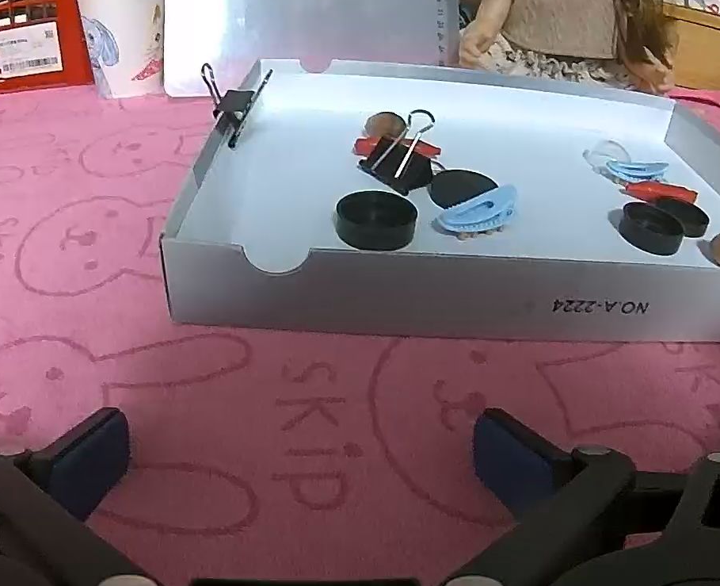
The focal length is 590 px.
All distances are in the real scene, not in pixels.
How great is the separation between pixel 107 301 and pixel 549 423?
15.9 cm

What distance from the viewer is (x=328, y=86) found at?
365 mm

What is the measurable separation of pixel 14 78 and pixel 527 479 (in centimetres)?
50.3

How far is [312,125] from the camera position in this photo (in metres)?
0.341

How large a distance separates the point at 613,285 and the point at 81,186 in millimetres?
251

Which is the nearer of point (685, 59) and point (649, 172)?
point (649, 172)

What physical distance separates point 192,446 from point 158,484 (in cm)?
1.6

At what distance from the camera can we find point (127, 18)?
0.366 meters

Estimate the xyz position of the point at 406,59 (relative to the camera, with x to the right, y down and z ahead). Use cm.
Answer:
(3.7, -17.5, 42.0)

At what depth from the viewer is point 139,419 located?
163 mm

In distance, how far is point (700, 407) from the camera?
17.8cm

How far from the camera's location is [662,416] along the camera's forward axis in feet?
0.574

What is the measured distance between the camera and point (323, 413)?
0.560 feet

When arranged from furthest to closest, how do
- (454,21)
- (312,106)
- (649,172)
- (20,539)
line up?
(454,21)
(312,106)
(649,172)
(20,539)

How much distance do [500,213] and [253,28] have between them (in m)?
0.252

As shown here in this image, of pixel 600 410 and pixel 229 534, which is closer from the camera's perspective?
pixel 229 534

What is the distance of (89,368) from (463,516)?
12.4cm

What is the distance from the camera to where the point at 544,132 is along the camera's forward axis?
0.360 metres

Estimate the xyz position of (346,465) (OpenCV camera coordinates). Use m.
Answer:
(-0.003, 0.047, 0.157)

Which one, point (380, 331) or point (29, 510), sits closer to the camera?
point (29, 510)

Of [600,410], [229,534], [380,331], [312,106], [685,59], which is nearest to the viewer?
[229,534]

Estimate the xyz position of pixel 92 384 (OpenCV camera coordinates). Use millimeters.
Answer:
(-84, 29, 171)

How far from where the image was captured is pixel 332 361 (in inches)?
7.42
